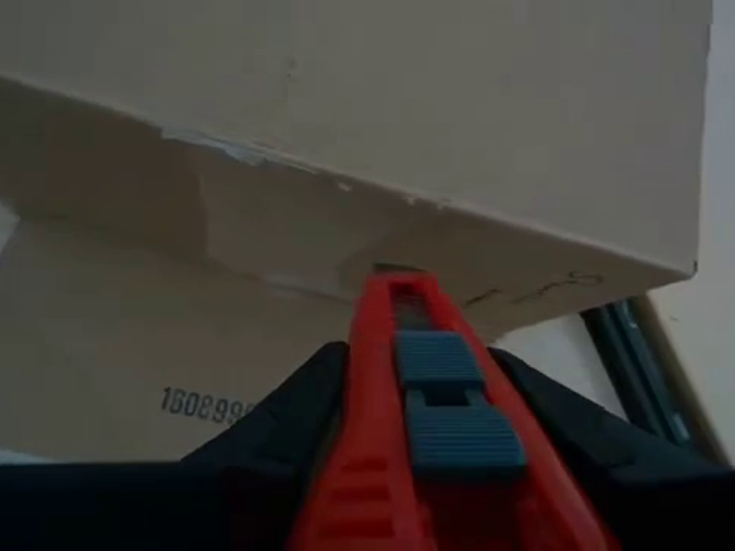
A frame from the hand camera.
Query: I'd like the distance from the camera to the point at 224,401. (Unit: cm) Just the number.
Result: 28.0
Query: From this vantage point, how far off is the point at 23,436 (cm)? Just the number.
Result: 25.4
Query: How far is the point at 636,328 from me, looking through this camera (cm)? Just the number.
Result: 35.6
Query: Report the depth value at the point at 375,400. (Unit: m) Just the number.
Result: 0.073
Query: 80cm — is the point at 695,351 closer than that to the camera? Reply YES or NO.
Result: YES
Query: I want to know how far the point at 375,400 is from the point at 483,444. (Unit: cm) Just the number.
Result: 1.7
